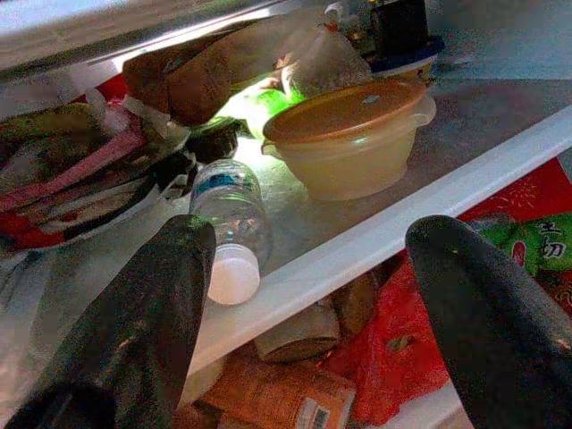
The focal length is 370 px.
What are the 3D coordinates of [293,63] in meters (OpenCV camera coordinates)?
(0.005, -0.190, 0.460)

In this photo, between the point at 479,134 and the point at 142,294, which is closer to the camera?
the point at 142,294

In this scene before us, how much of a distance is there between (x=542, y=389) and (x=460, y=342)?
22mm

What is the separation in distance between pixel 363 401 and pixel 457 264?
0.906 feet

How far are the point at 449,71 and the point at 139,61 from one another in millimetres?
383

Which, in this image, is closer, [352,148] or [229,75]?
[352,148]

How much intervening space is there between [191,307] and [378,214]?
0.602 feet

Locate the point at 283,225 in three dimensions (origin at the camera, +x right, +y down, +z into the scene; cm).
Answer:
(-0.4, 0.9, 28.3)

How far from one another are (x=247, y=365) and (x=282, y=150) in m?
0.19

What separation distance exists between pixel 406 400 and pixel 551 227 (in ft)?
0.64

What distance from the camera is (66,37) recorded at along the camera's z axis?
0.385 feet

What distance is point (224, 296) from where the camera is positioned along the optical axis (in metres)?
0.20

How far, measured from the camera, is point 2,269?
0.33 m

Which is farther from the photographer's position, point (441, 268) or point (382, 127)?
point (382, 127)

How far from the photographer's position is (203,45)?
0.39 m

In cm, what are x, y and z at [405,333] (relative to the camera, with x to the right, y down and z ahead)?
(9.7, 10.0, 30.4)

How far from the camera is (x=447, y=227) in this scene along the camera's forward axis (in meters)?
0.09

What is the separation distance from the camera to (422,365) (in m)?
0.30

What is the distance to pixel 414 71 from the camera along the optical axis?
0.47m

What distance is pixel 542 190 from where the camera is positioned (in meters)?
0.31

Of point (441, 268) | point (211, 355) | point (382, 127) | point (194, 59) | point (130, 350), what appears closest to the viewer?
point (130, 350)

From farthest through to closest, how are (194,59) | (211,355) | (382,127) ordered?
(194,59)
(382,127)
(211,355)

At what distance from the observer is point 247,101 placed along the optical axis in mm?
473
